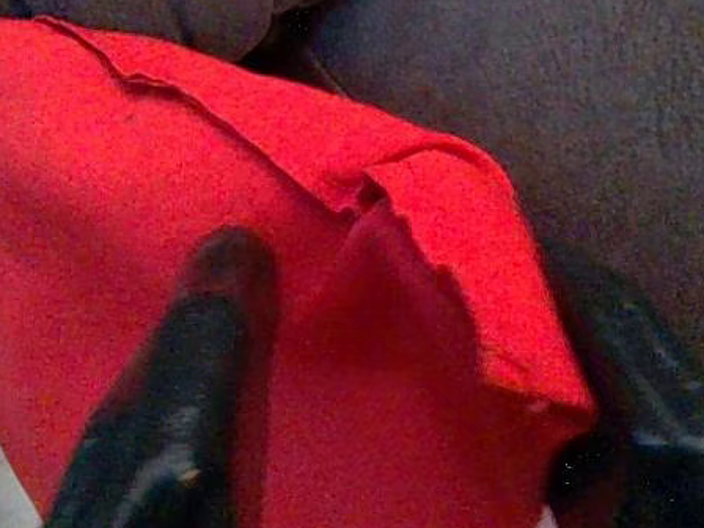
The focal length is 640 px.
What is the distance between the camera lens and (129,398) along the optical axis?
0.063 metres

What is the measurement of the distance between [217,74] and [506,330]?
8.9 cm

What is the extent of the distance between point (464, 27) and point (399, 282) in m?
0.089

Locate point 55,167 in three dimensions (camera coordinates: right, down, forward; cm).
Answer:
(-6.4, -2.1, 13.4)

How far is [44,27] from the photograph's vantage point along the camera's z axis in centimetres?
14.8

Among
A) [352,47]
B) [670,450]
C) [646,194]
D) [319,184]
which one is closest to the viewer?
[670,450]

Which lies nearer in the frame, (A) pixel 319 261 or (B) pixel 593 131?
(A) pixel 319 261

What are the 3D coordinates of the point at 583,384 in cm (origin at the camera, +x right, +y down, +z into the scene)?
(2.4, 1.3, 6.7)

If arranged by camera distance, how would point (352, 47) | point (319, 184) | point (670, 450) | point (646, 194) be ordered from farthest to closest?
point (352, 47) → point (646, 194) → point (319, 184) → point (670, 450)

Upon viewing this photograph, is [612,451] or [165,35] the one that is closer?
[612,451]

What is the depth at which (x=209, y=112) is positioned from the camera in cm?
12.0

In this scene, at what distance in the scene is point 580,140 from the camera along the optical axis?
131 millimetres

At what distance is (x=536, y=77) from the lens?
13.8 centimetres

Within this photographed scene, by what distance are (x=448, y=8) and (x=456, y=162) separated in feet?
0.245

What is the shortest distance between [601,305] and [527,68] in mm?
86

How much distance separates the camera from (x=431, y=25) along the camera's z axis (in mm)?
155

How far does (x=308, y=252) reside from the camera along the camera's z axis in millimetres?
106

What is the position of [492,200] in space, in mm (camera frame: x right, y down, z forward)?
(19, -9, 86)

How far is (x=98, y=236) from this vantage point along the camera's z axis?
0.132 metres

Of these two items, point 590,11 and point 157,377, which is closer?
point 157,377

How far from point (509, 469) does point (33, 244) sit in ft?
0.402

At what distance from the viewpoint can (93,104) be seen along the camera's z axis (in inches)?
5.29

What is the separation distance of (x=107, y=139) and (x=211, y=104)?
0.084 feet
